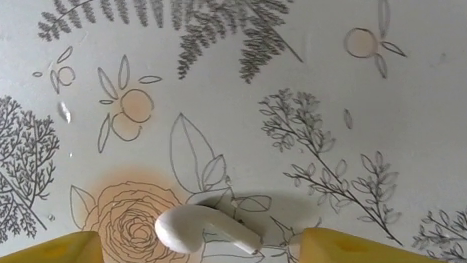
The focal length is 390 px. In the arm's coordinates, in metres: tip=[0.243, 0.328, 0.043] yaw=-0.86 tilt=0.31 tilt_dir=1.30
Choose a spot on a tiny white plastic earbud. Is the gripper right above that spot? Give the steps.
Tiny white plastic earbud: at (179, 227)
Where the gripper would land: (217, 195)
Error right in the image ≈ -0.011 m
Error up in the image ≈ -0.009 m
Image right, in the arm's axes = (cos(yaw), sin(yaw)) = (cos(-0.86), sin(-0.86)) = (0.652, -0.758)
Image up, in the arm's axes = (-sin(yaw), cos(yaw)) = (0.758, 0.652)
Move = error right · image right + error up · image up = -0.011 · (0.652, -0.758) + (-0.009) · (0.758, 0.652) = (-0.014, 0.002) m
Target = tip + move = (0.243, 0.328) + (-0.014, 0.002) = (0.229, 0.330) m
Distance to move = √((-0.014)² + 0.002²) = 0.014 m
Lined up (within 0.02 m)? 0.014 < 0.02, so yes
